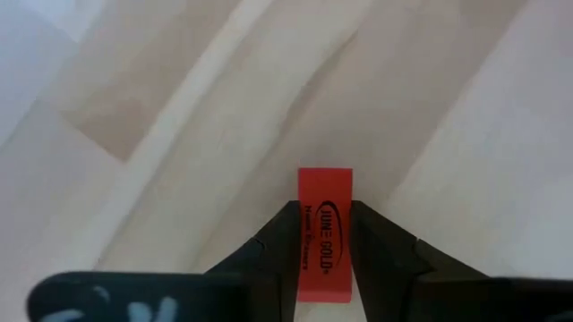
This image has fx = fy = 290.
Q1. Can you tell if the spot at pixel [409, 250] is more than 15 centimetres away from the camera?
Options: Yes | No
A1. No

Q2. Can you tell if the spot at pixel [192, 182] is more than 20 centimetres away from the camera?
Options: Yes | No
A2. No

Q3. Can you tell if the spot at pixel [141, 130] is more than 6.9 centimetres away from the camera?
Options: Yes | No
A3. Yes

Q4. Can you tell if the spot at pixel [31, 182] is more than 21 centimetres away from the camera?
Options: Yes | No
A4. No

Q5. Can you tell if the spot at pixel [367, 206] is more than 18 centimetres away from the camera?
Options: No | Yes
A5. No

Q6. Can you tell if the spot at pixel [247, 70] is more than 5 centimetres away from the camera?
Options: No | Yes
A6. Yes

